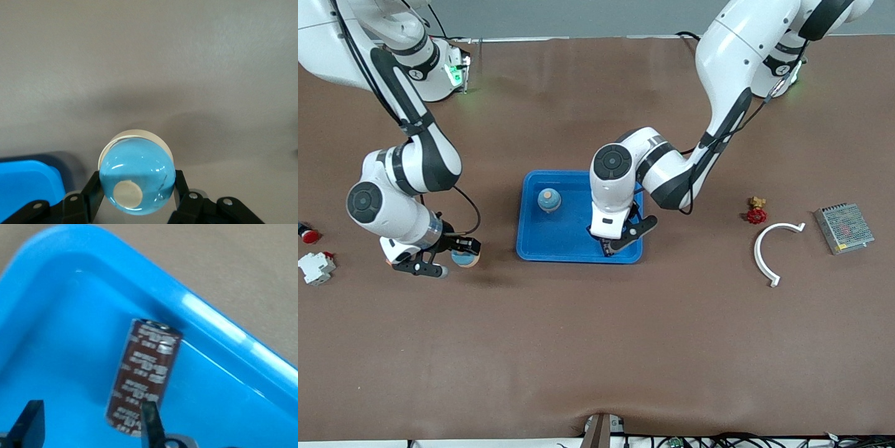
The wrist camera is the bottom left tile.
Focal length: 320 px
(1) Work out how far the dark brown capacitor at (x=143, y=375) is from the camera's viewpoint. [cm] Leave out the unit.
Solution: 17.6
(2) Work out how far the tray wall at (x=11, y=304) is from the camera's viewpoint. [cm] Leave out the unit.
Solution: 15.0
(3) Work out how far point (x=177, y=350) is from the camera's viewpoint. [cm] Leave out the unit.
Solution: 17.7
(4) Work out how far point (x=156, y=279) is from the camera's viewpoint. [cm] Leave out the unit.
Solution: 15.8
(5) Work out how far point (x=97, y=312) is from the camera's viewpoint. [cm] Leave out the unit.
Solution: 18.6
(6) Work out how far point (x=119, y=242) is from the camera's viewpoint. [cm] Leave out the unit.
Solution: 15.3
